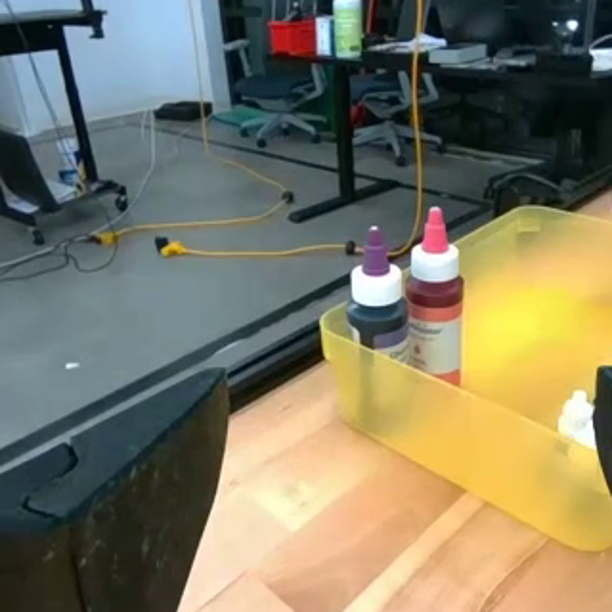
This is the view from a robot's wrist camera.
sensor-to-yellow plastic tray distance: 50.2 centimeters
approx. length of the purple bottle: 6.8 centimeters
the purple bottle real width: 2.7 centimeters
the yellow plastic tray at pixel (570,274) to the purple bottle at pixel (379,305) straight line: 23.3 centimeters
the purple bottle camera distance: 33.6 centimeters
